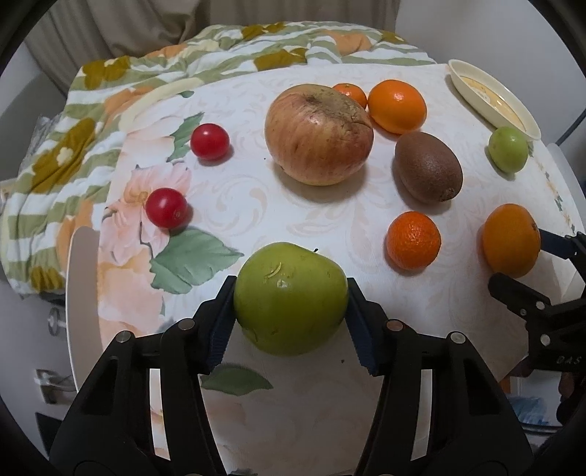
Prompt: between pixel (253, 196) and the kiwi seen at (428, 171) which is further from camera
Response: It would be pixel (253, 196).

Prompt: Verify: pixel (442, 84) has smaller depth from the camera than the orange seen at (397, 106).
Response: No.

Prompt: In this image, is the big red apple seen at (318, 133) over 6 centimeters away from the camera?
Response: Yes.

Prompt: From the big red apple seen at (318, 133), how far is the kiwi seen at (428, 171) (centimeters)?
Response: Approximately 7.7 centimeters.

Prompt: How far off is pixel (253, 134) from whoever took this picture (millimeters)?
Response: The camera is 187 millimeters from pixel (253, 134).

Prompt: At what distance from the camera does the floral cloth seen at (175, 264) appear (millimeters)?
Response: Close to 139 millimeters.

